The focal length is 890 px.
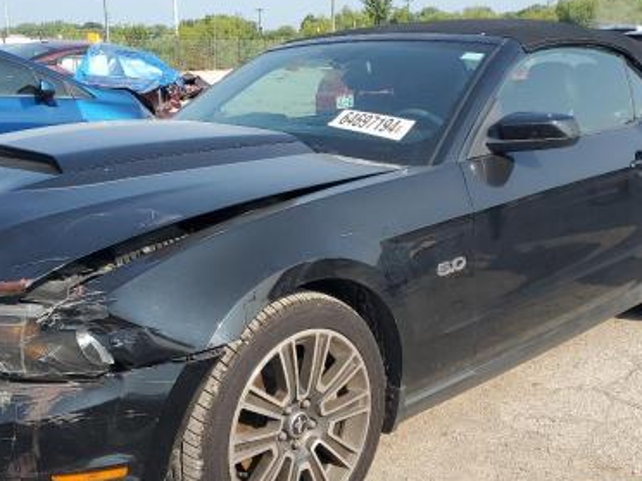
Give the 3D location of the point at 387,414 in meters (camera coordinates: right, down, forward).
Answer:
(0.22, 0.58, 2.97)

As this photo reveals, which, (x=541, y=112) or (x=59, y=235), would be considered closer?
(x=59, y=235)

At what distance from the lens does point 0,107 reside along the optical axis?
6.61 m

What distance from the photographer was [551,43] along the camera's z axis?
12.2 feet

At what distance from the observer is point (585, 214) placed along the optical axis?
141 inches

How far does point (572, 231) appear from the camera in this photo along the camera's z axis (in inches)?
139

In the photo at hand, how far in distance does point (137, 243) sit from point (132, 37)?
1986 inches

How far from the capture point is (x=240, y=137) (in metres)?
3.19

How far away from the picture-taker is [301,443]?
2626mm

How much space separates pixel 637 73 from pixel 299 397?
8.50 ft

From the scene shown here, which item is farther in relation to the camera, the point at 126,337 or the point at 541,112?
the point at 541,112

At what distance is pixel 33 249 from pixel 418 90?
67.2 inches

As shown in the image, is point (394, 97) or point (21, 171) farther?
point (394, 97)

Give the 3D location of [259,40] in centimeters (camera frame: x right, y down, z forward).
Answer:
(-337, -1094, 4882)

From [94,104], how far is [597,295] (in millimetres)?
4598

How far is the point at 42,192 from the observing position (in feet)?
8.38

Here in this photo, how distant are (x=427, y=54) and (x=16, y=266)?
1.99 meters

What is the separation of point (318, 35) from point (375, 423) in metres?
2.12

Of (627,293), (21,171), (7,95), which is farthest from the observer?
(7,95)

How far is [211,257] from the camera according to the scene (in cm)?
235

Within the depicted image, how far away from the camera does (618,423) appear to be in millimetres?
3545

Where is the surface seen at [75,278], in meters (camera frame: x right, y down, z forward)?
(-0.63, 0.10, 2.24)

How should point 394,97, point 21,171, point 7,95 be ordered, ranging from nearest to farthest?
point 21,171, point 394,97, point 7,95
